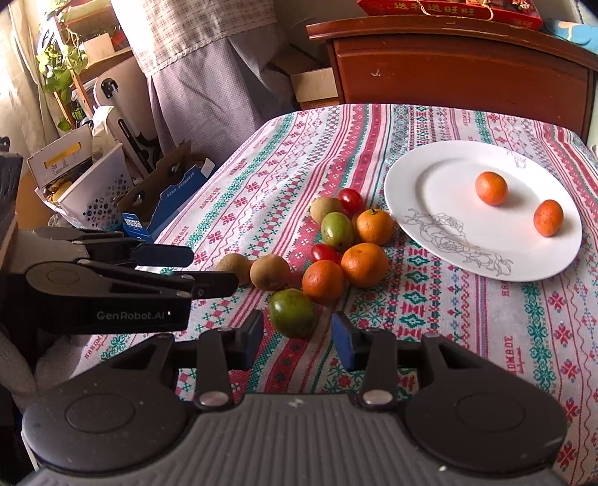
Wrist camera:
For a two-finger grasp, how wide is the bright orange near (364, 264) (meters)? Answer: roughly 0.031 meters
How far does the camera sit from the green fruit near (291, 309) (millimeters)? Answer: roughly 165 millimeters
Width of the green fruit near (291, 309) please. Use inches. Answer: roughly 1.1 inches
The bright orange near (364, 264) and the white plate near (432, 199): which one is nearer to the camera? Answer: the bright orange
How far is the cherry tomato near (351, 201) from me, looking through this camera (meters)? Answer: roughly 0.243 meters
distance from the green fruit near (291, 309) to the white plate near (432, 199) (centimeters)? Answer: roughly 16.7 centimeters
